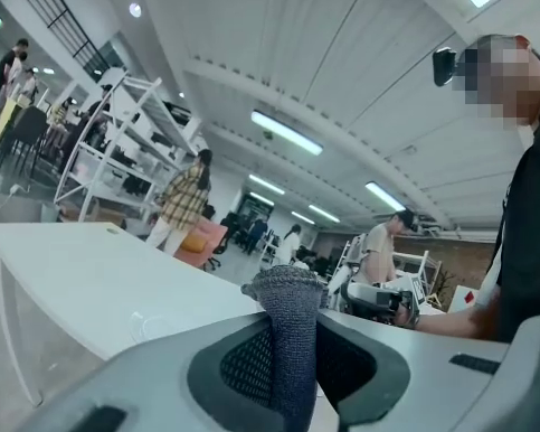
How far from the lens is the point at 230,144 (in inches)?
188.86

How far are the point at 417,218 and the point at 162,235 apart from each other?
496.4 cm

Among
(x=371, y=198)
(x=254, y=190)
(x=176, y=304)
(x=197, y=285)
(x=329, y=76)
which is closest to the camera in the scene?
(x=176, y=304)

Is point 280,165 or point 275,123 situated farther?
point 280,165

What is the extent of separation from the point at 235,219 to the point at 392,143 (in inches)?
127.34

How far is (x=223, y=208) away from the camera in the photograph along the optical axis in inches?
231.65

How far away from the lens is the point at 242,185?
233.66 inches

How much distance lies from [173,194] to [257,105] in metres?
2.205

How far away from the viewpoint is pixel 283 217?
5.888m

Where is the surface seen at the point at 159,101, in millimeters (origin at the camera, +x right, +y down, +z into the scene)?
(-1402, -1434, 1733)

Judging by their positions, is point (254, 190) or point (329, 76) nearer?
point (329, 76)

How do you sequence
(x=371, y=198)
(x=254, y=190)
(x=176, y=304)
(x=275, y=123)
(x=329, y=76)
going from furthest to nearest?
(x=254, y=190)
(x=371, y=198)
(x=275, y=123)
(x=329, y=76)
(x=176, y=304)

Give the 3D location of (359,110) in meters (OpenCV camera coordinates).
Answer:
(1.164, -1.447, 1.895)

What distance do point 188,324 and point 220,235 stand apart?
249.4 centimetres

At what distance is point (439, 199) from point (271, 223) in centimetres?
480.5

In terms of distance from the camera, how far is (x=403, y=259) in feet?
10.726

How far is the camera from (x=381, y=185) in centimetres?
317.1

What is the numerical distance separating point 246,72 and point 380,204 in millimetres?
4246

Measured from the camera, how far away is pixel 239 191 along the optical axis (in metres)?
5.938

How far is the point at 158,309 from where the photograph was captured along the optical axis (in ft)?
1.286

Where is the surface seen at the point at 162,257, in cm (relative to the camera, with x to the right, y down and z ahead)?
(-49.3, 18.5, 70.1)

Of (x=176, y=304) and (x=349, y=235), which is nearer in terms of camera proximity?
(x=176, y=304)

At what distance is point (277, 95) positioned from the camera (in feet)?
7.424
